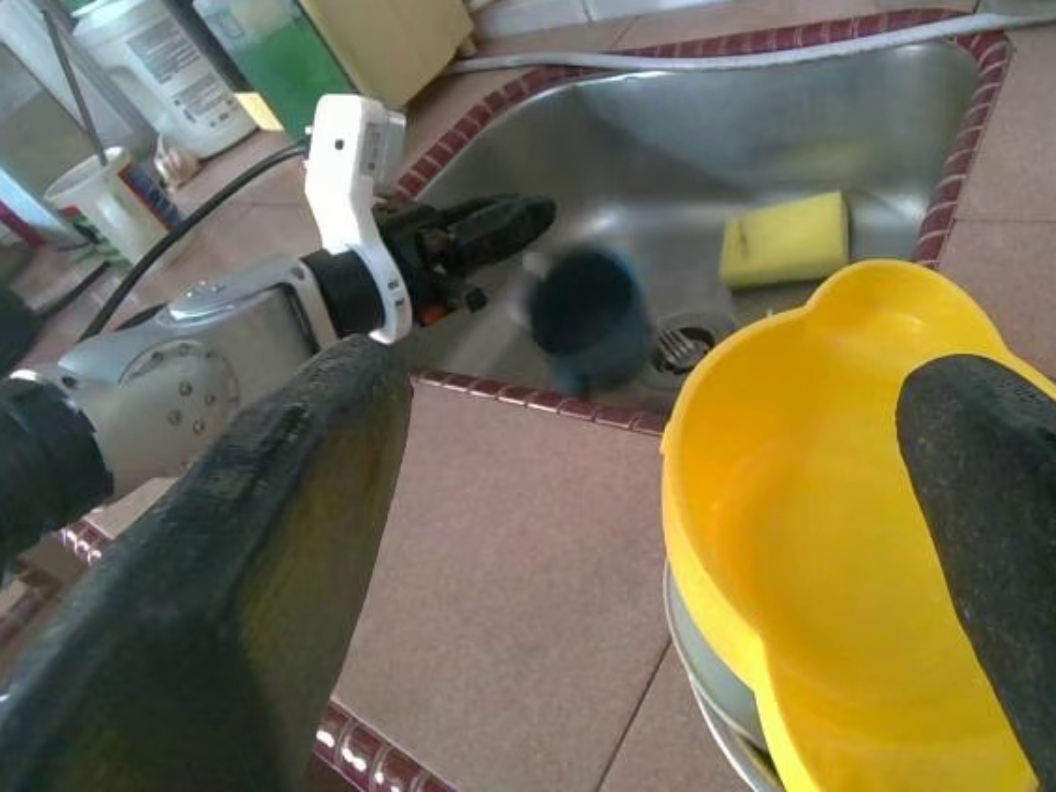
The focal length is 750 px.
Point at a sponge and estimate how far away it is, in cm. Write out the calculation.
Location: (791, 240)
Edges: (723, 247), (846, 232)
Size in pixels = √((846 - 723)² + (247 - 232)²) = 124 px
Real size ≈ 9.4 cm
Depth = focal length · real size / size in pixels = 750 · 9.4 / 124 = 56.9 cm
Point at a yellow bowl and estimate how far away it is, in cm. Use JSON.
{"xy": [811, 585], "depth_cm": 18.3}
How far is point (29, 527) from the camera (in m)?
0.248
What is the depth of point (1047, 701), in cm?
7.0
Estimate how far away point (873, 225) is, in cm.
55.7
